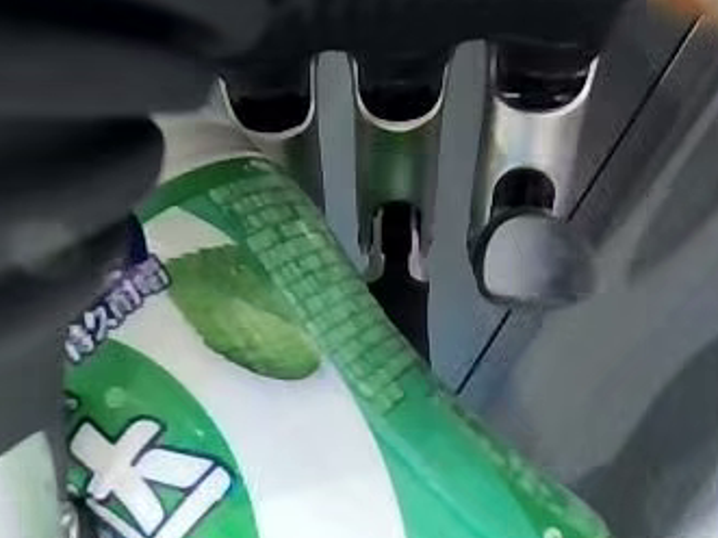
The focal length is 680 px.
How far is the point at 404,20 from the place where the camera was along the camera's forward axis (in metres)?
0.080

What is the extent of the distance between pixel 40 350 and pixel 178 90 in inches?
1.15

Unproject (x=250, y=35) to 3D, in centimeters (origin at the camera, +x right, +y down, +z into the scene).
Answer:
(-1.1, -2.3, 6.9)

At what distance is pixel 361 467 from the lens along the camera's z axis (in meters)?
0.085

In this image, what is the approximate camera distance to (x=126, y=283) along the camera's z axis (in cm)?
8.7

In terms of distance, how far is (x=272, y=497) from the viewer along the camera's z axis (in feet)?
0.272

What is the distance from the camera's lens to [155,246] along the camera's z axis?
90 mm

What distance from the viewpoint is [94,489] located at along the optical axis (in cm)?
8.4

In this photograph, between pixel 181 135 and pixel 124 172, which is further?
pixel 181 135

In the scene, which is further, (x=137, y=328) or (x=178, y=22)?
(x=137, y=328)

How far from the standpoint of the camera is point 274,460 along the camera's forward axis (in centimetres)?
8.4

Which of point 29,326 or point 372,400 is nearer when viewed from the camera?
point 29,326

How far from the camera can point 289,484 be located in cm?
8.3

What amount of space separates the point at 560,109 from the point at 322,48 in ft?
0.140

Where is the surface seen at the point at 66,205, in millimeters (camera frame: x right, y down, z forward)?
(-26, -6, 61)

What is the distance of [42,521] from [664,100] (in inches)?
12.34

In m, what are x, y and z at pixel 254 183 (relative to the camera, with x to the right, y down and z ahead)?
(-0.015, -0.012, 0.101)

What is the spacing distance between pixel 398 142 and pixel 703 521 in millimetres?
85

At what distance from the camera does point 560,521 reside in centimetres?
9.5

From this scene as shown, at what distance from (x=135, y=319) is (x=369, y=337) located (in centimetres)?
3.2

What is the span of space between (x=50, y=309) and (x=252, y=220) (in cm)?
3.6
